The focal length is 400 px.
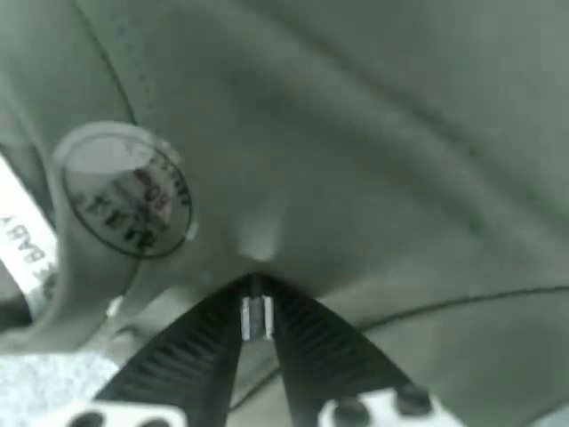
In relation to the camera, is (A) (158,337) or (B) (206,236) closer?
(A) (158,337)

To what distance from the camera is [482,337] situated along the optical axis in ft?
0.417

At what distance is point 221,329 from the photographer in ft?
0.337

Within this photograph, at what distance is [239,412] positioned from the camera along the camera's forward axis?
0.136 meters

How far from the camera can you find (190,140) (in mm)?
113

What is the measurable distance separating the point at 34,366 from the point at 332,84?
0.124m

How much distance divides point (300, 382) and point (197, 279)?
0.170ft

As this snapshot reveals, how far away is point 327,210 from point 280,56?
4.4 centimetres

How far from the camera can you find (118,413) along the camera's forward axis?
72mm

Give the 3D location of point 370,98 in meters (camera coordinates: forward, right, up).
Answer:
(0.106, 0.023, 0.031)

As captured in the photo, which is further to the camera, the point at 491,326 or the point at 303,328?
the point at 491,326

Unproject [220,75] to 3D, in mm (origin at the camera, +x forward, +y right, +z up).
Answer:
(107, -16, 37)

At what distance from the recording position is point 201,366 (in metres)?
0.091

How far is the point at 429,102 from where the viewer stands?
4.15 inches

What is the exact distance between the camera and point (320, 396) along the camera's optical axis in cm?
8.2

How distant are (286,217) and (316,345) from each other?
39mm
